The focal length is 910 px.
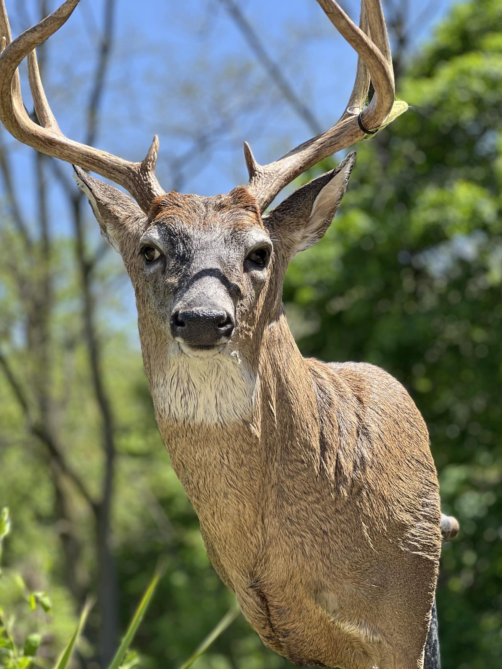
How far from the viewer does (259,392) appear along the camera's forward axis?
218 cm

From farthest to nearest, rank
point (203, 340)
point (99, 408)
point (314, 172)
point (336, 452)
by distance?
point (99, 408) → point (314, 172) → point (336, 452) → point (203, 340)

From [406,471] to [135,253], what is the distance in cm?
94

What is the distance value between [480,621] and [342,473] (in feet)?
31.0

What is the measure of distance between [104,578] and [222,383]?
39.4ft

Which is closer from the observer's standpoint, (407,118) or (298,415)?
(298,415)

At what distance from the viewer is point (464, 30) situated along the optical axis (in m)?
13.2

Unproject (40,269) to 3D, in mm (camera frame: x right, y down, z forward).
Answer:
(-3244, -1008, 14065)

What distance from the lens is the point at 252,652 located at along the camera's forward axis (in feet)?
69.2

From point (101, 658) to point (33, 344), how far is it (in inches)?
193

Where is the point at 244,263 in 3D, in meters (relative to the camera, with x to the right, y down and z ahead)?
(-0.02, -0.17, 2.17)

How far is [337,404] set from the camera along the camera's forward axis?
8.10 ft

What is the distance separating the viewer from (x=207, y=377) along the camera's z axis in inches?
82.2

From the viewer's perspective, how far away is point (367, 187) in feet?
40.8

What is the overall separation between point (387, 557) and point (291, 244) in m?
0.85

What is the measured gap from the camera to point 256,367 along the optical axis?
2183mm

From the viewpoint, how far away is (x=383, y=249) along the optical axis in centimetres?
1163

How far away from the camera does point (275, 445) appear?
224 centimetres

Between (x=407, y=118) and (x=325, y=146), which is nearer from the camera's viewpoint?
(x=325, y=146)

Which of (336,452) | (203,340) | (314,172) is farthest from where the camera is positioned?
(314,172)

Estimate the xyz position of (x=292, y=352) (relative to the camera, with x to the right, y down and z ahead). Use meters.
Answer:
(0.11, 0.05, 2.35)

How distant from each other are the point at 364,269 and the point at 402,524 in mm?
9376
